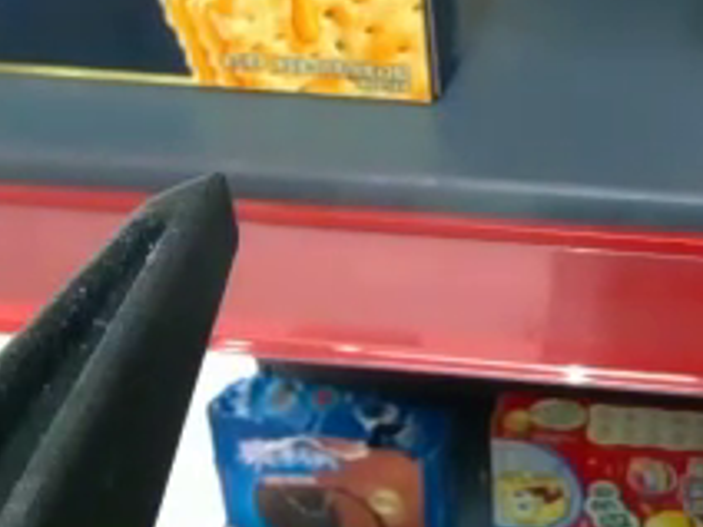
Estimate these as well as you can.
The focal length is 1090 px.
Less than 100 mm between the lens and the surface at (625, 157)?
1) Yes 2) No
2
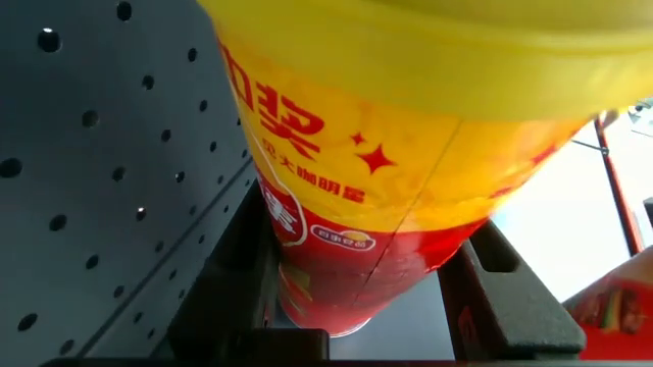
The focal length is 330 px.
Less than 200 mm between the lens and the surface at (217, 284)?
1) No 2) Yes
2
